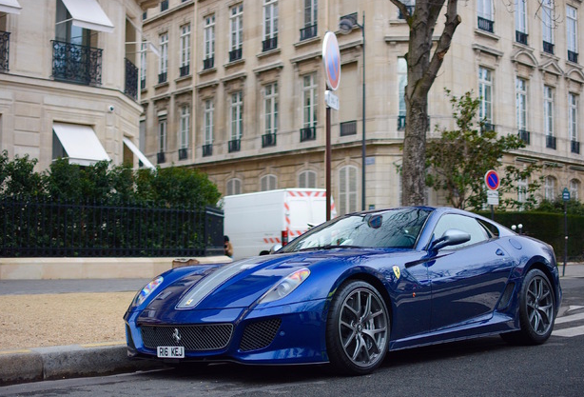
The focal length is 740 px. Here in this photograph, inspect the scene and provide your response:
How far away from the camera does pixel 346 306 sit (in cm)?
541

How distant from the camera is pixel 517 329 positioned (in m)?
6.96

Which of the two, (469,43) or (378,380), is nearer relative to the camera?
(378,380)

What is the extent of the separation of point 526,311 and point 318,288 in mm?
2711

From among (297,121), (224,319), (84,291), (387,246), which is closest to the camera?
(224,319)

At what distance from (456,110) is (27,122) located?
55.4ft

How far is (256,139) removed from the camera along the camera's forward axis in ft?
120

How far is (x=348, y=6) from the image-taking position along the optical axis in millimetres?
32444

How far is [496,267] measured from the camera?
677cm

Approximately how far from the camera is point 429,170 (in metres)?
30.4

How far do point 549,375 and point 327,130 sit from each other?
594 centimetres

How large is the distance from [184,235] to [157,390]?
1189cm

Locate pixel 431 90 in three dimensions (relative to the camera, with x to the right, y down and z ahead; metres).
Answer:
(5.82, -4.49, 30.85)

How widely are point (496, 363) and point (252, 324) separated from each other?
2230 millimetres

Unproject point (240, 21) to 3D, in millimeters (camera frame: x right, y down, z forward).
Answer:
(-2677, -9137, 38113)

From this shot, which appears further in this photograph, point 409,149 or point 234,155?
point 234,155

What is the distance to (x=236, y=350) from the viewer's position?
507cm

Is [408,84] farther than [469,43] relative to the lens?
No

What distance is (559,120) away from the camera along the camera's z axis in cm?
3735

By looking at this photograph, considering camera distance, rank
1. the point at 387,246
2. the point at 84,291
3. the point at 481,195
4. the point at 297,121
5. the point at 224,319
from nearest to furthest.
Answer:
the point at 224,319 → the point at 387,246 → the point at 84,291 → the point at 481,195 → the point at 297,121

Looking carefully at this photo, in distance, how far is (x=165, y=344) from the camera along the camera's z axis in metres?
5.40

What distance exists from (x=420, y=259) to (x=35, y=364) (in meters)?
3.18

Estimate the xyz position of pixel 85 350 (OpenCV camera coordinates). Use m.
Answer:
(-1.68, 1.23, 5.97)
